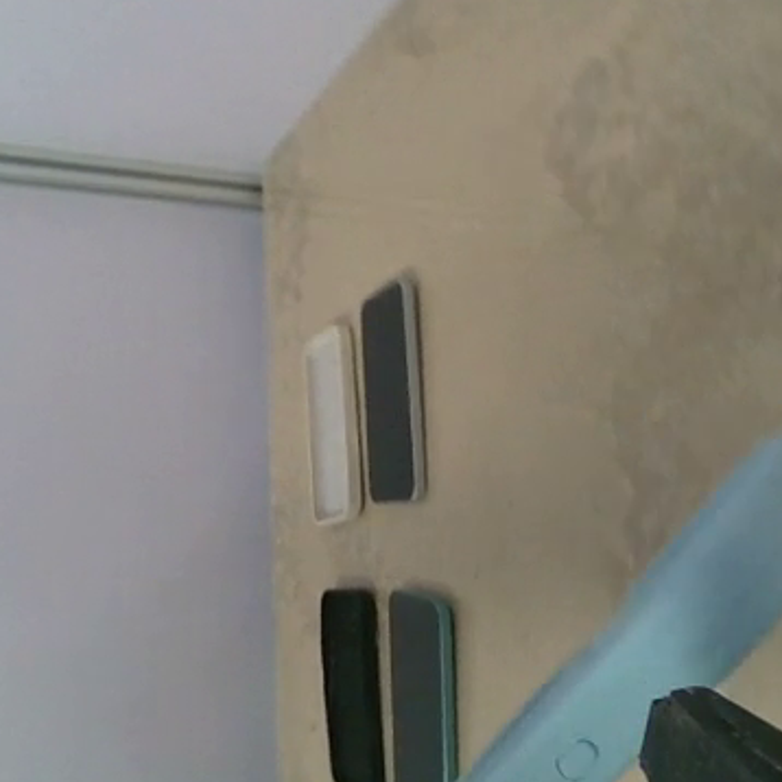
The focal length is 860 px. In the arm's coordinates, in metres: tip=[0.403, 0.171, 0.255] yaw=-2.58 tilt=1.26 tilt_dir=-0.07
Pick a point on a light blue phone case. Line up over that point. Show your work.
Light blue phone case: at (566, 754)
Going straight down, the gripper lands at: (607, 709)
Gap right in the image ≈ -0.007 m
Gap up in the image ≈ -0.006 m
Image right, in the arm's axes = (cos(yaw), sin(yaw)) = (cos(-2.58), sin(-2.58)) = (-0.846, -0.533)
Image up, in the arm's axes = (-sin(yaw), cos(yaw)) = (0.533, -0.846)
Move = gap right * image right + gap up * image up = -0.007 * (-0.846, -0.533) + (-0.006) * (0.533, -0.846) = (0.003, 0.009) m
Goal = tip + move = (0.403, 0.171) + (0.003, 0.009) = (0.406, 0.180) m
Length of the move = sqrt(0.003^2 + 0.009^2) = 0.009 m
Lined up already (within 0.02 m)? 0.009 < 0.02, so yes
